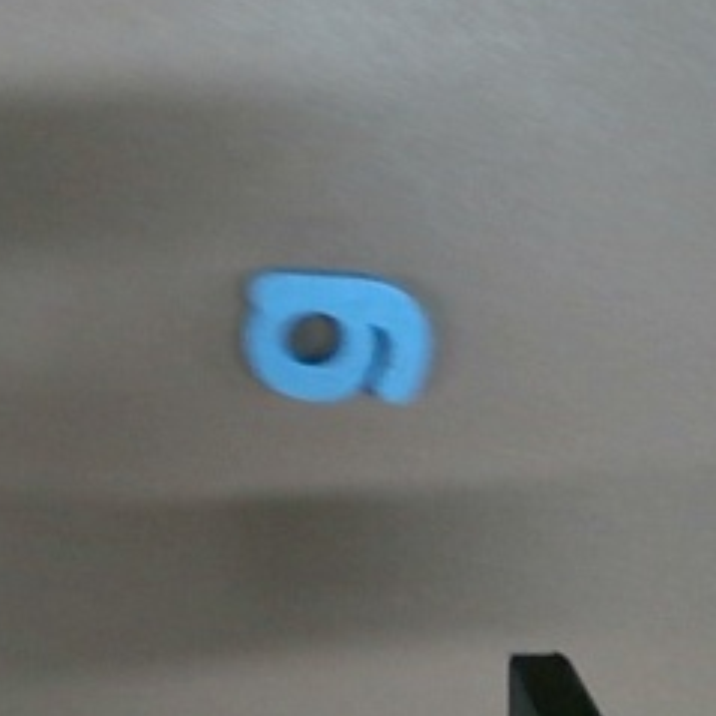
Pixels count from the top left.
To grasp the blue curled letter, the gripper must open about 0.025 m.
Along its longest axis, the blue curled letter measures 0.036 m.
